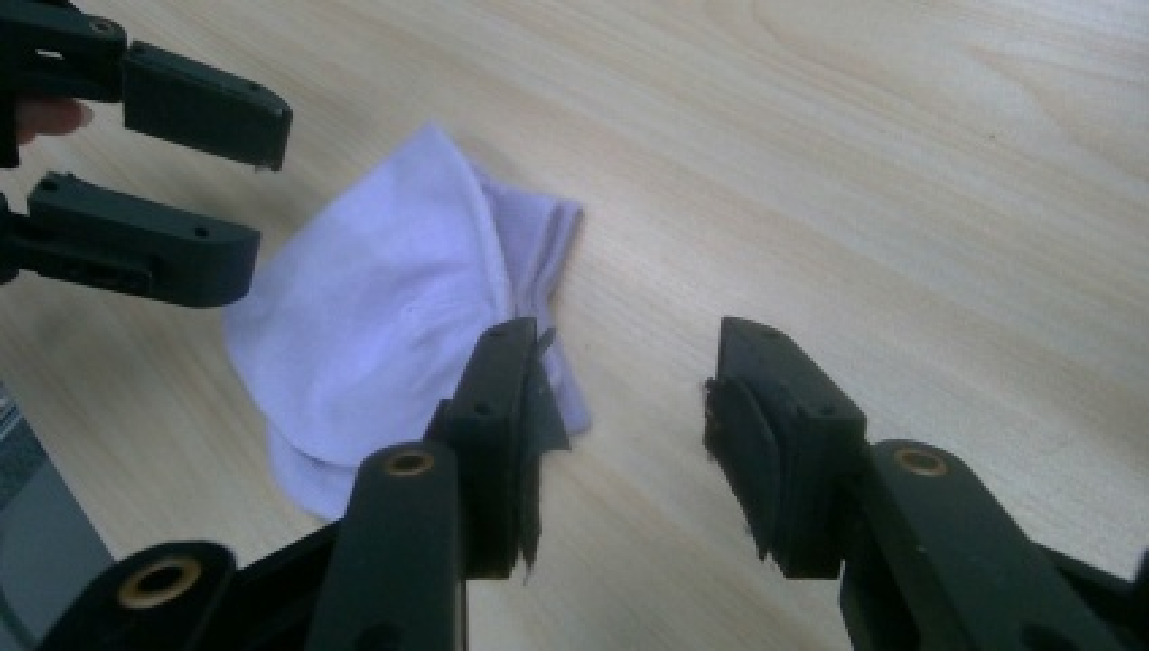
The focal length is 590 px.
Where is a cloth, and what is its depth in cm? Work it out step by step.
Position in the image: (394, 326)
Endpoints: (267, 419), (522, 191)
Apparent size = sqrt((522 - 267)**2 + (419 - 191)**2) = 342 px
Real size ~ 9.7 cm
Distance = focal length * real size / apparent size = 590 * 9.7 / 342 = 16.7 cm
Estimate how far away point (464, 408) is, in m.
0.074
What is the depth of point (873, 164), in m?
0.153
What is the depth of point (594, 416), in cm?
14.9
